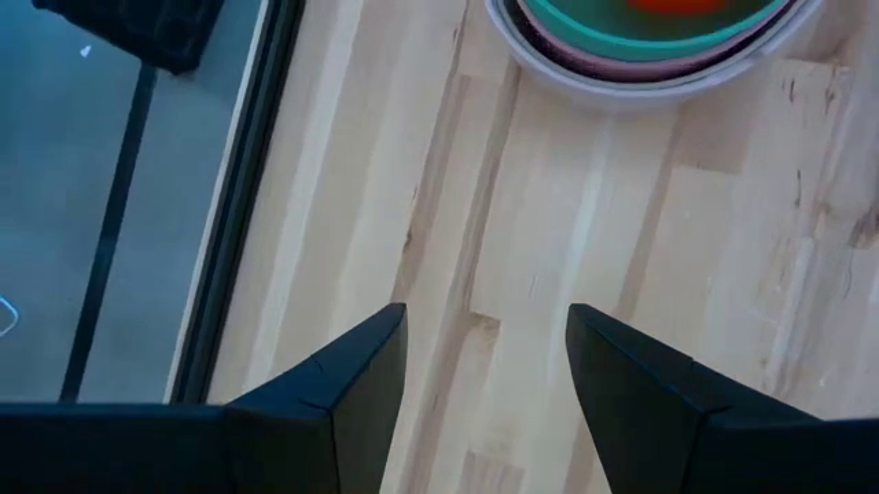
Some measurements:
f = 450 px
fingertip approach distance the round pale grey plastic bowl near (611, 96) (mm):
152
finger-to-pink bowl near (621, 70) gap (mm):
183
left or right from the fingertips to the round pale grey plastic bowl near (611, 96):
right
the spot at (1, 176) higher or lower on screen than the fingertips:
higher
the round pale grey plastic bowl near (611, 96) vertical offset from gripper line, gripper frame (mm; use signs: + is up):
53
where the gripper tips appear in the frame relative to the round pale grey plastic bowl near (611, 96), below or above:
below
